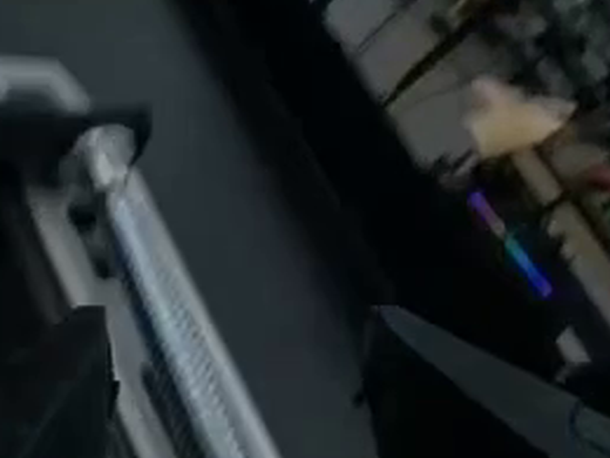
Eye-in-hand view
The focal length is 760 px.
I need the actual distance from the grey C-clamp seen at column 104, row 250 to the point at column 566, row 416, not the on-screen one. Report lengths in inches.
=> 4.8 inches.
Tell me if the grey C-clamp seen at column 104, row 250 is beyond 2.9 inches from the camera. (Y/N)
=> Y.
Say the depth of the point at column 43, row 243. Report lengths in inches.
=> 6.7 inches.
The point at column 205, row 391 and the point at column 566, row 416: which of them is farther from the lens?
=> The point at column 205, row 391.
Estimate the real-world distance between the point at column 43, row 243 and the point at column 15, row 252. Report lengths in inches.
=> 0.3 inches.
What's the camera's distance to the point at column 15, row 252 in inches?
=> 6.6 inches.
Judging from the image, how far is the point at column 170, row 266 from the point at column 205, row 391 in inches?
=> 1.2 inches.
